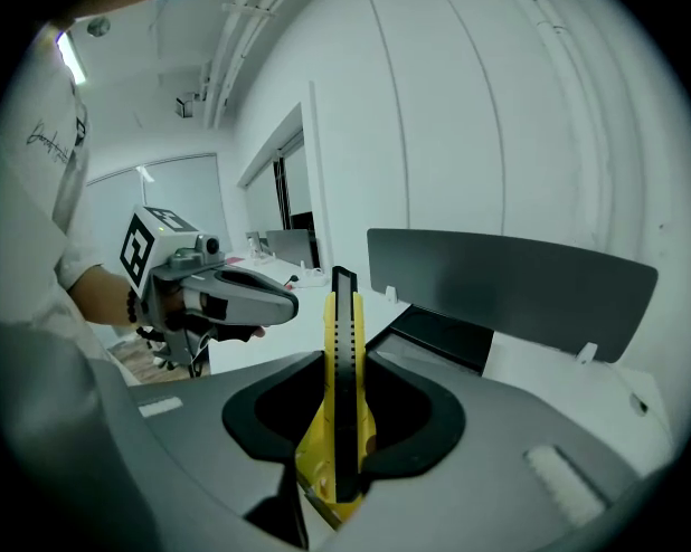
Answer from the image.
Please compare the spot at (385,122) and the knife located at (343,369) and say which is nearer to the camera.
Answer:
knife located at (343,369)
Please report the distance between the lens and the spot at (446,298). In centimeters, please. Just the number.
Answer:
43.2
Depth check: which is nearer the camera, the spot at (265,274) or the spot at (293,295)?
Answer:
spot at (293,295)
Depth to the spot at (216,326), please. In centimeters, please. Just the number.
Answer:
16.2
